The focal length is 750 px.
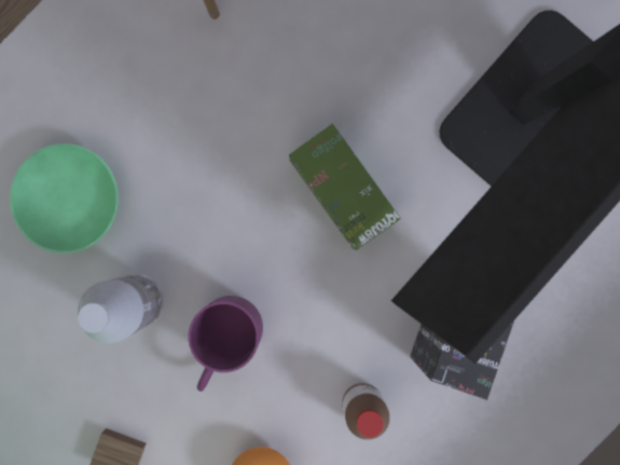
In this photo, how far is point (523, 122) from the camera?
3.080ft

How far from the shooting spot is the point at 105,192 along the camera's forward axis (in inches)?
37.14

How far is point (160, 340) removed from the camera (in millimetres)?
953

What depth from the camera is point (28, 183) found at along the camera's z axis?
3.070 feet

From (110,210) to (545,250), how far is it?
0.62 m

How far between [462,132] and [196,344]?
1.386ft

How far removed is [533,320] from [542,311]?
0.057 feet

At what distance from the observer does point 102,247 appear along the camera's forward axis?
0.95 m

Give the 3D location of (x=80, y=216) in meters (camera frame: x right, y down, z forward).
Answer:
(-0.296, -0.021, 0.949)

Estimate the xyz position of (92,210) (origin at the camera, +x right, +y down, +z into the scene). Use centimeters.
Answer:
(-28.0, -2.8, 94.9)

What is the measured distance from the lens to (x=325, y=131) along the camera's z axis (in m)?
0.88

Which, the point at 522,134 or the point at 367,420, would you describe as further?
the point at 522,134

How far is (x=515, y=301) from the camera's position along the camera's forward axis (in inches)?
17.33

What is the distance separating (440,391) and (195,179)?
1.355 ft

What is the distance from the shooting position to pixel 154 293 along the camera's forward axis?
2.977 ft
